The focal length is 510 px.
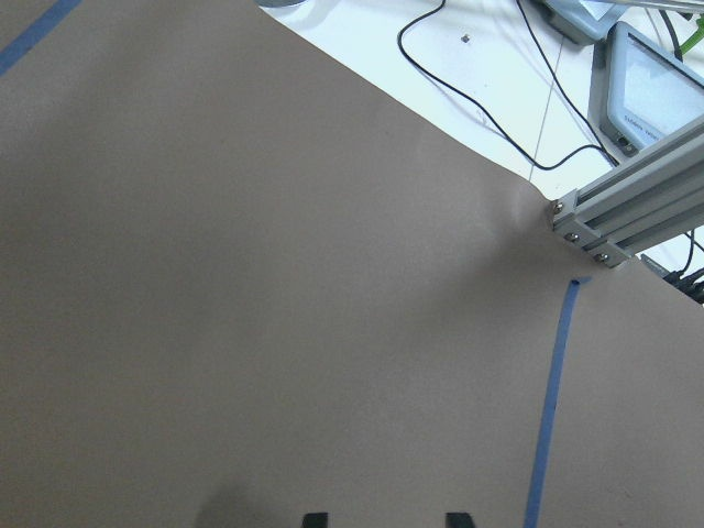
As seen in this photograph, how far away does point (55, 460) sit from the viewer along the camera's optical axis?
230 millimetres

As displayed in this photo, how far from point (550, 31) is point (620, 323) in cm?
49.4

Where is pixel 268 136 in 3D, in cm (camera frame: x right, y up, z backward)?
(-5.5, 8.6, -33.8)

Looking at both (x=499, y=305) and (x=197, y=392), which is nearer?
(x=197, y=392)

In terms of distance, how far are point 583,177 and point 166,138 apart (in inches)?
20.34

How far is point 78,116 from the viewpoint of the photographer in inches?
11.43

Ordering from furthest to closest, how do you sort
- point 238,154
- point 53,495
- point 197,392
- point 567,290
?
point 567,290
point 238,154
point 197,392
point 53,495

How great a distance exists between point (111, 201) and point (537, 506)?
31.4 centimetres

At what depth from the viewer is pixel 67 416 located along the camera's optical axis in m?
0.238

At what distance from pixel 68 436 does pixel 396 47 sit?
505 millimetres

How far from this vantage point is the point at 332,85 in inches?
14.83

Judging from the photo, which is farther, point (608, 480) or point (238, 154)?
point (608, 480)

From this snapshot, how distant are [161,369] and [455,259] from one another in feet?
0.687

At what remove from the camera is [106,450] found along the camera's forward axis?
0.784 ft

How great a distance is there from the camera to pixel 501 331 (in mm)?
360

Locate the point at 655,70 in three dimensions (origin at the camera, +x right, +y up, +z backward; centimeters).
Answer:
(44.7, 29.0, -75.2)

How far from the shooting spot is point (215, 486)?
0.252 m

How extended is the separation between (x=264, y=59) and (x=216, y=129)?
0.072 m

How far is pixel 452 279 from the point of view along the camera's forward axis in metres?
0.359

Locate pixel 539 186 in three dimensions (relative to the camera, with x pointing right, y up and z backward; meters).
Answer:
(0.218, 0.094, -0.597)

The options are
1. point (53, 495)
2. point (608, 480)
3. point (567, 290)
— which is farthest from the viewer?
point (567, 290)

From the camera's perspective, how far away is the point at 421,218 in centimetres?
36.7

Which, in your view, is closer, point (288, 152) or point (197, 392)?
point (197, 392)
